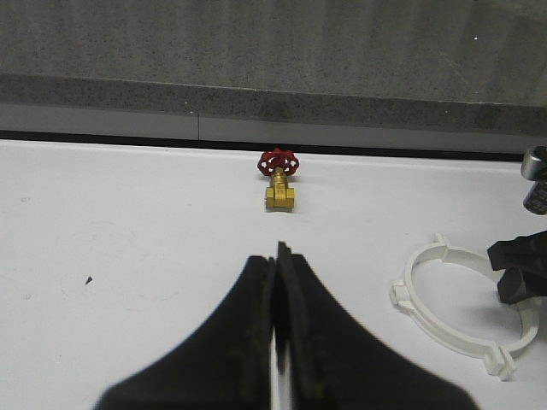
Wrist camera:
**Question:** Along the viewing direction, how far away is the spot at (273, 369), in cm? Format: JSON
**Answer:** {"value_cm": 18.4}

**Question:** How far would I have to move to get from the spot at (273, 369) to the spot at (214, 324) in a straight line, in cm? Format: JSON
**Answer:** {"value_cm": 11.6}

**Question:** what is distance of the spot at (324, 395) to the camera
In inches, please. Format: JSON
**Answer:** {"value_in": 2.4}

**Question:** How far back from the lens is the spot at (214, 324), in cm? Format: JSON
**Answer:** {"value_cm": 8.1}

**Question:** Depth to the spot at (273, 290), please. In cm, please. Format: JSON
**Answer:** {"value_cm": 10.6}

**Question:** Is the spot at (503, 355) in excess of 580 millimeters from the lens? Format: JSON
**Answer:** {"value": false}

